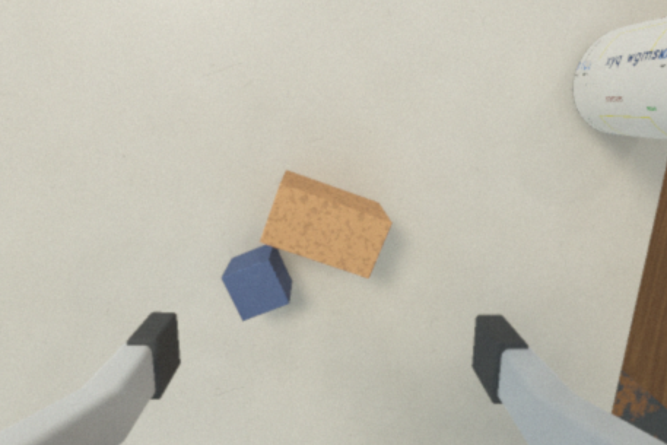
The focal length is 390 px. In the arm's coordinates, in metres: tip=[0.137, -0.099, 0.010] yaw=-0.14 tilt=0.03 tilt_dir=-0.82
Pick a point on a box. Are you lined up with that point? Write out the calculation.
Box: pixel (326, 225)
Going straight down, the gripper lands at: (320, 223)
Error right in the picture ≈ 0.003 m
Error up in the picture ≈ -0.001 m
Picture right, in the arm's axes = (cos(yaw), sin(yaw)) = (cos(-0.14), sin(-0.14)) = (0.990, -0.140)
Picture up, in the arm's axes = (-sin(yaw), cos(yaw)) = (0.140, 0.990)
Move = error right · picture right + error up · picture up = 0.003 · (0.990, -0.140) + (-0.001) · (0.140, 0.990) = (0.003, -0.001) m
Target = tip + move = (0.137, -0.099) + (0.003, -0.001) = (0.140, -0.100) m
Distance to move = √(0.003² + (-0.001)²) = 0.003 m
Lined up (within 0.02 m)? 0.003 < 0.02, so yes
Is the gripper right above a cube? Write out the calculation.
Cube: pixel (257, 282)
Going straight down, the gripper lands at: (320, 223)
Error right in the picture ≈ -0.040 m
Error up in the picture ≈ -0.042 m
Picture right, in the arm's axes = (cos(yaw), sin(yaw)) = (cos(-0.14), sin(-0.14)) = (0.990, -0.140)
Picture up, in the arm's axes = (-sin(yaw), cos(yaw)) = (0.140, 0.990)
Move = error right · picture right + error up · picture up = -0.040 · (0.990, -0.140) + (-0.042) · (0.140, 0.990) = (-0.045, -0.036) m
Target = tip + move = (0.137, -0.099) + (-0.045, -0.036) = (0.092, -0.135) m
Distance to move = √((-0.045)² + (-0.036)²) = 0.058 m
Lined up (within 0.02 m)? 0.058 ≥ 0.02, so no
